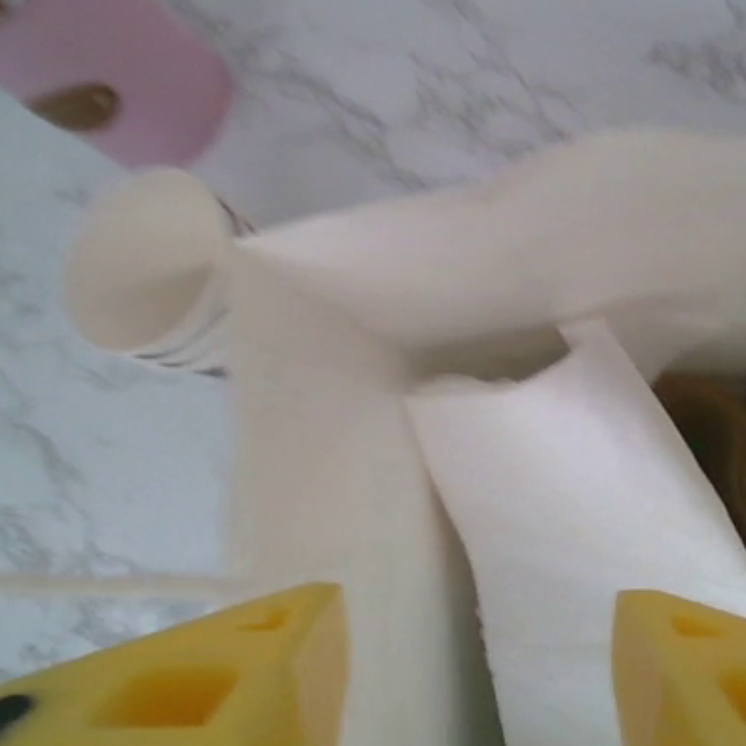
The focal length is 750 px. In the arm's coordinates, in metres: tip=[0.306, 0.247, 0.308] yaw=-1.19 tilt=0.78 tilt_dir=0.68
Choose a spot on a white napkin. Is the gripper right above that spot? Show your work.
White napkin: pixel (625, 494)
Going straight down, the gripper lands at: (656, 584)
Error right in the image ≈ 0.007 m (as if seen from straight overhead; perspective puts the point's pixel left of the landing spot)
Error up in the image ≈ 0.026 m
Image right, in the arm's axes = (cos(yaw), sin(yaw)) = (cos(-1.19), sin(-1.19)) = (0.372, -0.928)
Image up, in the arm's axes = (-sin(yaw), cos(yaw)) = (0.928, 0.372)
Move = error right · image right + error up · image up = 0.007 · (0.372, -0.928) + 0.026 · (0.928, 0.372) = (0.027, 0.003) m
Target = tip + move = (0.306, 0.247) + (0.027, 0.003) = (0.333, 0.250) m
Distance to move = √(0.027² + 0.003²) = 0.027 m
Lined up (within 0.02 m)? 0.027 ≥ 0.02, so no
